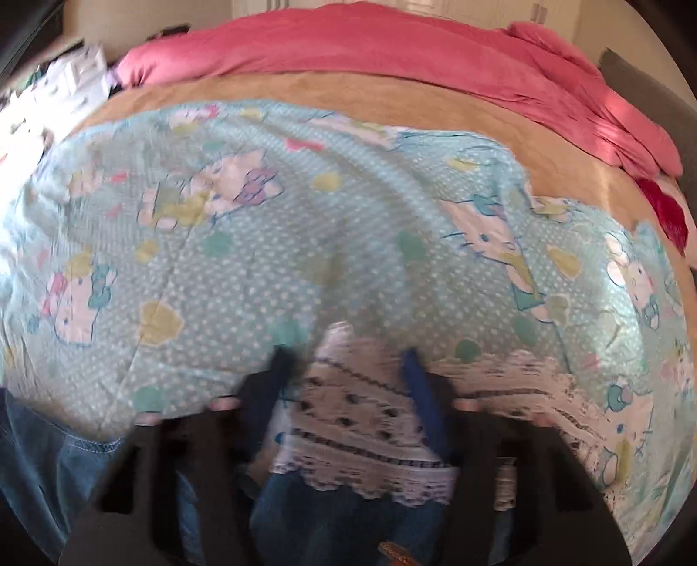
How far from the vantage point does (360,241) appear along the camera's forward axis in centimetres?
14.9

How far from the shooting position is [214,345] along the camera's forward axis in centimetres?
11.5

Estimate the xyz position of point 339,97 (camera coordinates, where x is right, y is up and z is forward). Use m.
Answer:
(-0.009, 0.240, 0.278)

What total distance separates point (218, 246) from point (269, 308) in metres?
0.055

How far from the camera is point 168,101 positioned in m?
0.301

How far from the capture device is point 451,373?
0.114 metres

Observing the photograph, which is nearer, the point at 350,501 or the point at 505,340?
the point at 350,501

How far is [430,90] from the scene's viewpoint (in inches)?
13.59

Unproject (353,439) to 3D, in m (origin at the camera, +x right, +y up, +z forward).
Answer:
(0.003, -0.060, 0.093)

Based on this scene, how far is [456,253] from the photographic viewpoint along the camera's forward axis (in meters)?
0.153

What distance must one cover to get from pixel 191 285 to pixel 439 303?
0.442ft

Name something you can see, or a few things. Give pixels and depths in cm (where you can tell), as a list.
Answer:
- pink duvet (392, 48)
- white lace hem (357, 418)
- light blue cartoon-print sheet (305, 227): 15.2 cm

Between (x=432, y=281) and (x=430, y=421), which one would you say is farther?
(x=432, y=281)

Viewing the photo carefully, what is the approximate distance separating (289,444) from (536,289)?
0.169 meters

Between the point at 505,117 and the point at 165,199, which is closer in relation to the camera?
the point at 165,199

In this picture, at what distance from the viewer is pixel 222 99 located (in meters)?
0.276

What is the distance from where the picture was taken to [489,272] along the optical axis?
5.84 inches

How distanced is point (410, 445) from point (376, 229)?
4.57 inches
